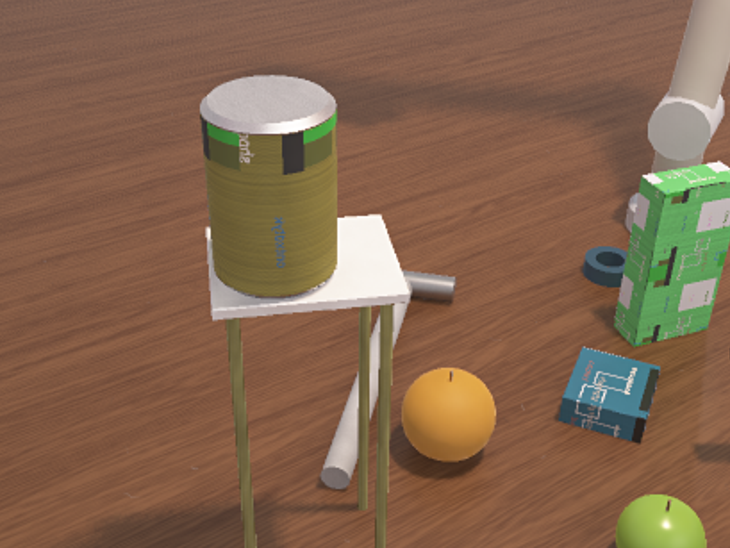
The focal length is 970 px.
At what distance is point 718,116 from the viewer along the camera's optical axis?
1060 millimetres

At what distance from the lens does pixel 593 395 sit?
33.57 inches

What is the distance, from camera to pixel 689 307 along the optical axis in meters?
0.958

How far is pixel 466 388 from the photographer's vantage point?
0.793 metres

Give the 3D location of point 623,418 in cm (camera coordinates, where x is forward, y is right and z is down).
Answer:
(83.6, 22.5, 12.6)

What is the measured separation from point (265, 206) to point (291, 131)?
0.149ft

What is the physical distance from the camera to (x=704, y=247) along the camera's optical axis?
919mm

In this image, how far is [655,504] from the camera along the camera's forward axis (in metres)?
0.706

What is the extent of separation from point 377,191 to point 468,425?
0.503 metres

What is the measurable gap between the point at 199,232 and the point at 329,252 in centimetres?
60.2

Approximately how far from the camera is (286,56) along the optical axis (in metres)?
1.618

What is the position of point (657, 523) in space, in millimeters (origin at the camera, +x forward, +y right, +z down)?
(691, 211, 180)

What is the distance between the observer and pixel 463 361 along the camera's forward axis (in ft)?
3.079
